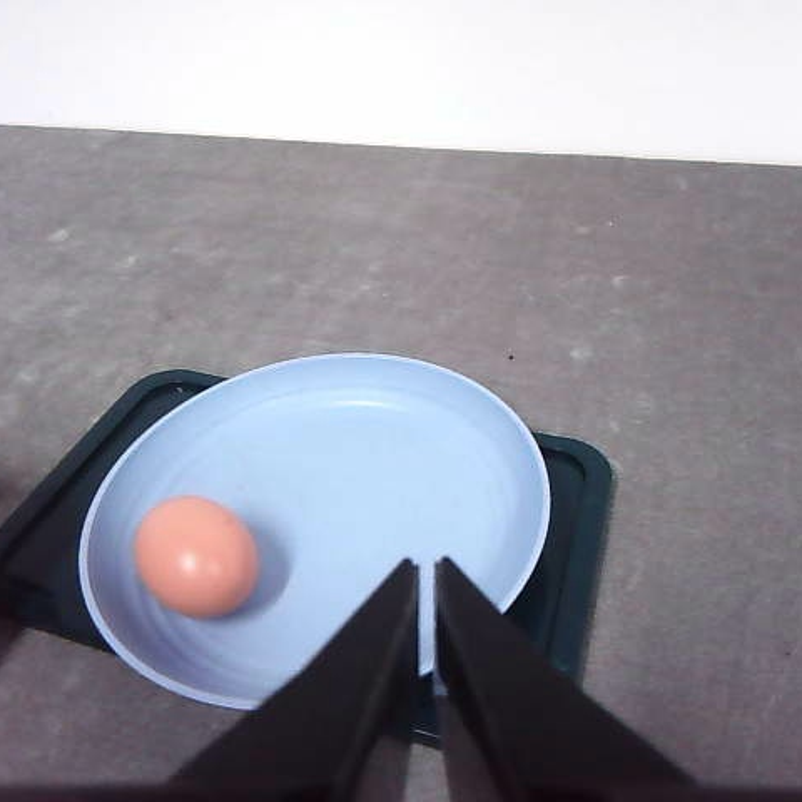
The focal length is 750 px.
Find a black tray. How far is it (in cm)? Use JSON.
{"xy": [25, 575], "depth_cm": 33.7}
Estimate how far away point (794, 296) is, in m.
0.481
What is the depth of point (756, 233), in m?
0.543
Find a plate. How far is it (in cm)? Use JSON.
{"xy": [360, 463], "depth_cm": 37.2}
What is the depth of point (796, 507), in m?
0.351
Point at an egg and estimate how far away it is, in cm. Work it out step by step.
Location: (196, 552)
Edge pixels: (138, 528), (253, 586)
Size in the image = √((253 − 138)² + (586 − 528)²) = 129 px
True size ≈ 5.0 cm
Depth = focal length × true size ÷ size in the image = 750 × 5.0 ÷ 129 = 29.1 cm
